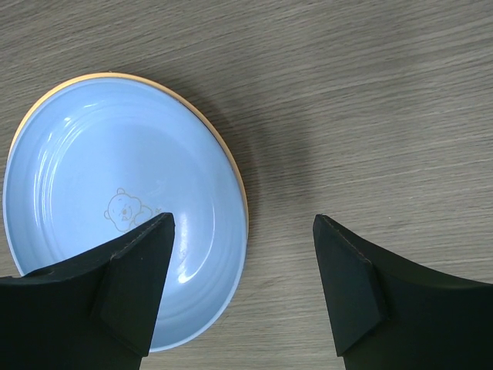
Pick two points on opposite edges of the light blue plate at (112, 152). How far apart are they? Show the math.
True size ≈ 19.1 cm
Opposite edges: (17, 135), (242, 269)
Size in pixels = √((242 - 17)² + (269 - 135)²) = 262 px
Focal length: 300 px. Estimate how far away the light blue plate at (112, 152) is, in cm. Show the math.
Distance from the camera = focal length × true size / size in pixels = 300 × 19.1 / 262 = 21.9 cm
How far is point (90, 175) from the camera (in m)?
0.236
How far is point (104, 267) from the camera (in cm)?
8.1
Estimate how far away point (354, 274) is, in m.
0.095
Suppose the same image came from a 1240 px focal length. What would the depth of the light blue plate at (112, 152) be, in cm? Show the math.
Distance from the camera = focal length × true size / size in pixels = 1240 × 19.1 / 262 = 90.4 cm
